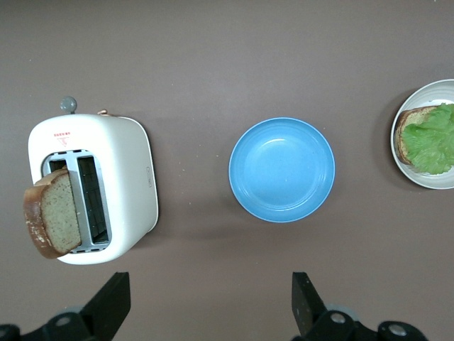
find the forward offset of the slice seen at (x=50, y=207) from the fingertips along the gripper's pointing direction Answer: Approximately 0.178 m.
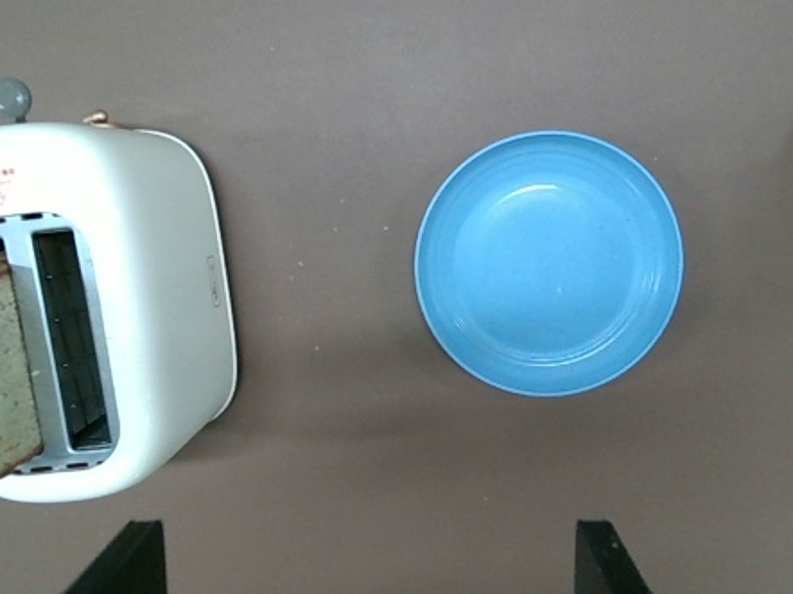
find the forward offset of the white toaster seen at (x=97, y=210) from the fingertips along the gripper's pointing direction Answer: Approximately 0.230 m.
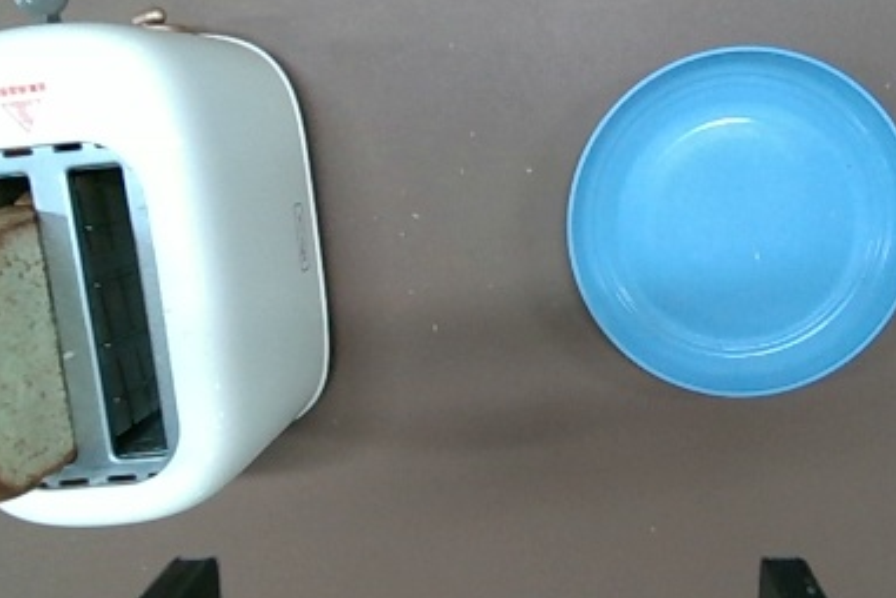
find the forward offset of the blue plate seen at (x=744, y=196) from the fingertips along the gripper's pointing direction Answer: Approximately 0.372 m.
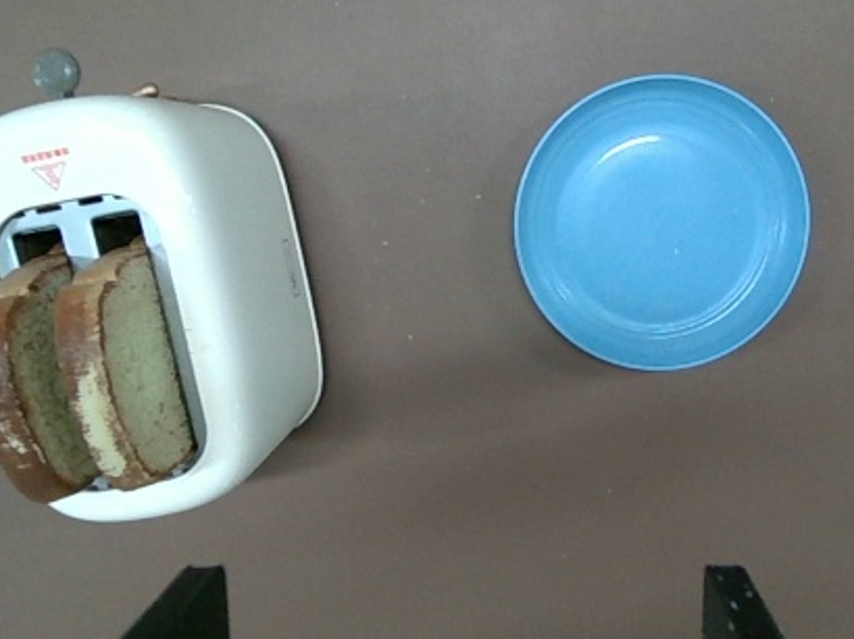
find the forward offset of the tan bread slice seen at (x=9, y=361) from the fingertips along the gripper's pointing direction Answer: Approximately 0.180 m.
